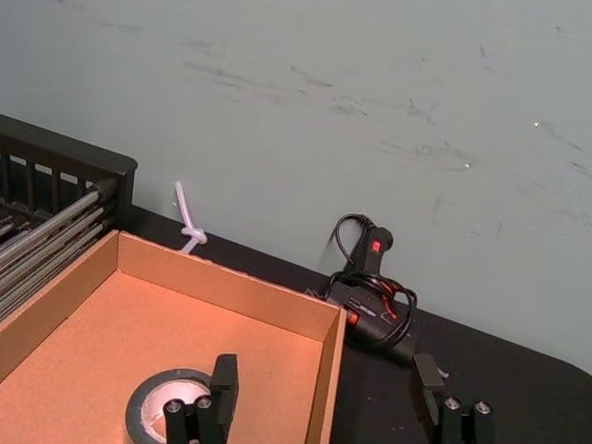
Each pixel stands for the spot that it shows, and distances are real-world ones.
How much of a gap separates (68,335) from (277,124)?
241 mm

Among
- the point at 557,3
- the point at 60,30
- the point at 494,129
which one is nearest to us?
the point at 557,3

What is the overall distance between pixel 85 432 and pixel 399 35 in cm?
35.1

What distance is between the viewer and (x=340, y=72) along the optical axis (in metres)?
0.36

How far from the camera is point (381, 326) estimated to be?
1.146 ft

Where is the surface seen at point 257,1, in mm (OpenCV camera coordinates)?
(-31, -180, 358)

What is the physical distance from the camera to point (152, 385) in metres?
0.25

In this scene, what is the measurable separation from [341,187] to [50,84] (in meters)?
0.31

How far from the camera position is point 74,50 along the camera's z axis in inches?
16.51

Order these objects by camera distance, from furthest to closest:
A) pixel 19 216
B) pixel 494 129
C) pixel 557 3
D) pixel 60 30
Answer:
pixel 60 30
pixel 19 216
pixel 494 129
pixel 557 3

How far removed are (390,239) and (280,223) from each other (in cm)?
11.3

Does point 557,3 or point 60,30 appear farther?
point 60,30

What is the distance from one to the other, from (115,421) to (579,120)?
39.9 cm

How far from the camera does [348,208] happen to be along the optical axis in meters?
0.42

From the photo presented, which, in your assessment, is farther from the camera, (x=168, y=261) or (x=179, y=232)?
(x=179, y=232)

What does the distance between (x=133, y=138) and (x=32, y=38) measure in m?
0.13

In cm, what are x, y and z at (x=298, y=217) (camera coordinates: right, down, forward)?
(0.3, -0.4, 43.4)

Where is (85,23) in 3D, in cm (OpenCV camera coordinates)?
(-19.3, -18.2, 40.5)

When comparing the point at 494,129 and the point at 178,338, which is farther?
the point at 494,129

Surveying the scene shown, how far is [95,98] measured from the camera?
1.426 feet

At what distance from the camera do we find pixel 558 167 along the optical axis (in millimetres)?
354

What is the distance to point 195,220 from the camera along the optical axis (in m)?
0.46

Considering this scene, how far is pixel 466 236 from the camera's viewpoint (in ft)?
1.31
